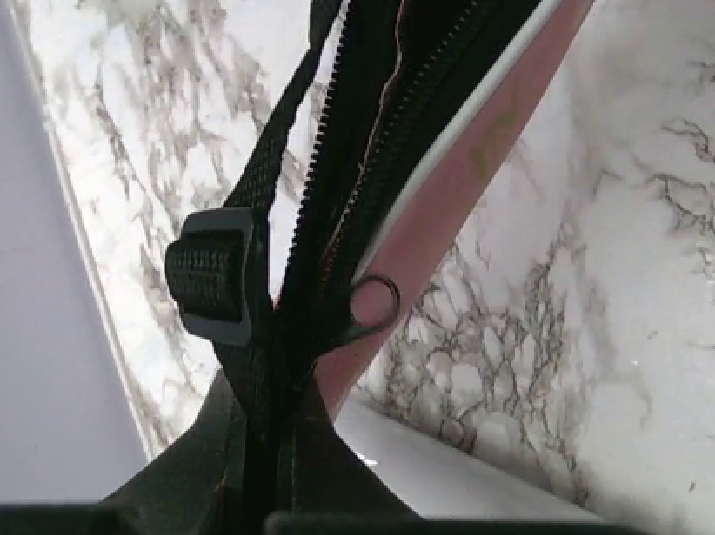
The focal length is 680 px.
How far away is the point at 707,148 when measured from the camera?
0.35 meters

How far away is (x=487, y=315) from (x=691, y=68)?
17.2 centimetres

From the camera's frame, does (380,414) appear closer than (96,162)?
Yes

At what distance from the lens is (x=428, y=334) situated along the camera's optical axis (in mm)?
456

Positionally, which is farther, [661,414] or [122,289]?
[122,289]

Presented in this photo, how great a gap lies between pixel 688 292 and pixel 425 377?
0.17 meters

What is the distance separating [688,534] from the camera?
395 millimetres

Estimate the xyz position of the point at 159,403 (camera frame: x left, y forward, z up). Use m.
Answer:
(0.187, 0.623, -0.128)

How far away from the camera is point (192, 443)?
0.10m

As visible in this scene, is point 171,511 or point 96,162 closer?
point 171,511

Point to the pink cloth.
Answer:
(491, 143)

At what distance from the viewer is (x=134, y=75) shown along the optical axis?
1.798 feet

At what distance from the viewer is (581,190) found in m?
0.39

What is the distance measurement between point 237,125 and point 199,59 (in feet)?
0.19

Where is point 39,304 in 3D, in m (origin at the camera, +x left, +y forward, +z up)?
(0.292, 0.602, -0.034)

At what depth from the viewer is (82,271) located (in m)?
0.64

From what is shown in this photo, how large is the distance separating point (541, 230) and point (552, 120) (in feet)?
0.20

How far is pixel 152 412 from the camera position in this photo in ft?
2.07
